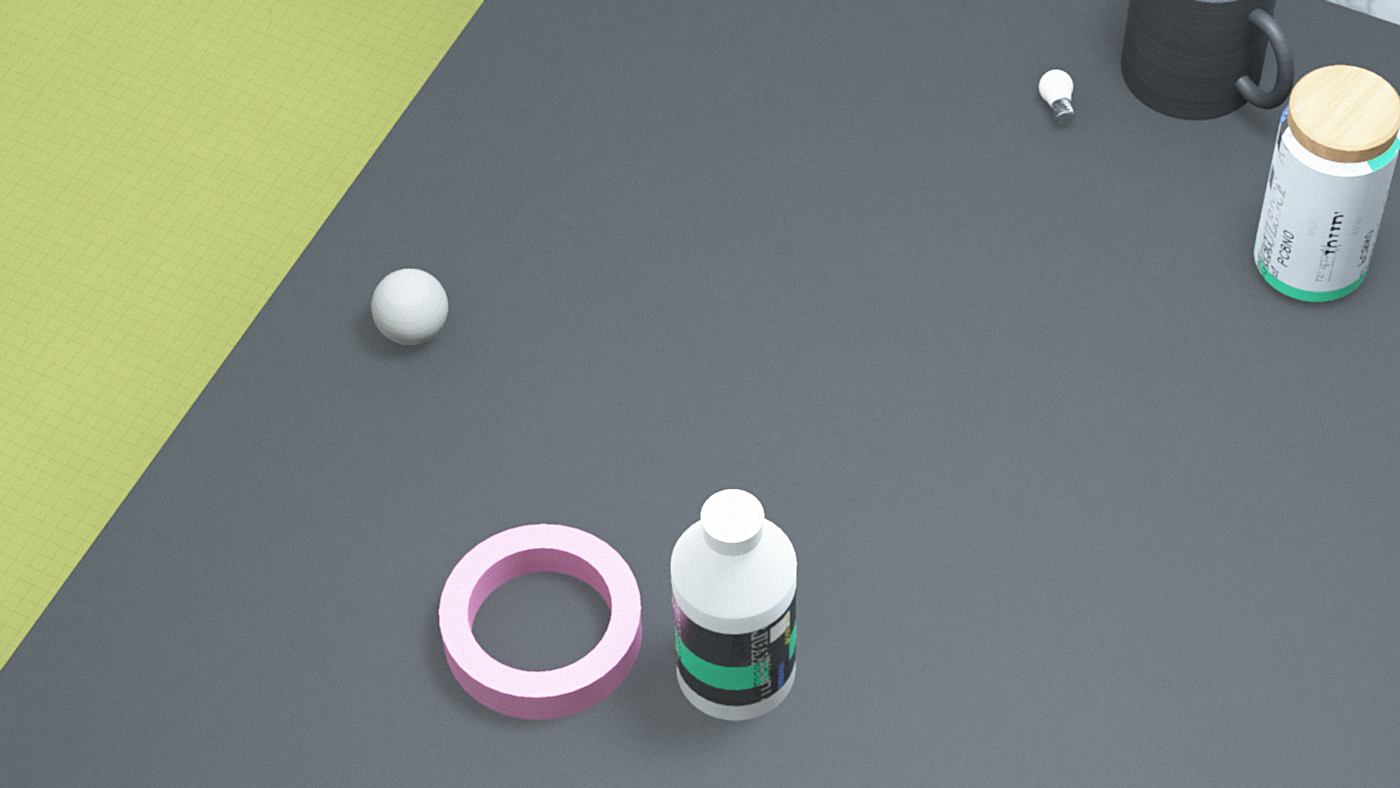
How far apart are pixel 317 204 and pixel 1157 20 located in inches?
42.95

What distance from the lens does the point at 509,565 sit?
1609 mm

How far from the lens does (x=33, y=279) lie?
8.568 ft

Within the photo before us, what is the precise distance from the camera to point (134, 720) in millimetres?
1576

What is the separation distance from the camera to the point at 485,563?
1598mm

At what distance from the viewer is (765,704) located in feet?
5.12

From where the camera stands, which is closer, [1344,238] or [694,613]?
[694,613]

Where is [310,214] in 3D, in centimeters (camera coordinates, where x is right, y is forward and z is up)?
(-34.0, 264.6, 15.7)

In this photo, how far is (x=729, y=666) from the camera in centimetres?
152.3

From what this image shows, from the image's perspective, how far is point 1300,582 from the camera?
1.61 metres

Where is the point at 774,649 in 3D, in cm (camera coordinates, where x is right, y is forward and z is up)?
(3.7, 152.3, -12.8)

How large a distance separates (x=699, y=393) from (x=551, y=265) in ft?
0.41

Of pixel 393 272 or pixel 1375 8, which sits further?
pixel 1375 8

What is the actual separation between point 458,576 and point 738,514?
0.647ft

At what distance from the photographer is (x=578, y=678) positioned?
1.56m

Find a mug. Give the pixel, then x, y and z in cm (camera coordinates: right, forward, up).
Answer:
(1203, 56), at (29.0, 174.8, 19.5)

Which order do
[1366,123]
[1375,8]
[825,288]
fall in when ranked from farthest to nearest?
[1375,8] → [825,288] → [1366,123]

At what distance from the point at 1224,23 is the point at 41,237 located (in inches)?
49.78
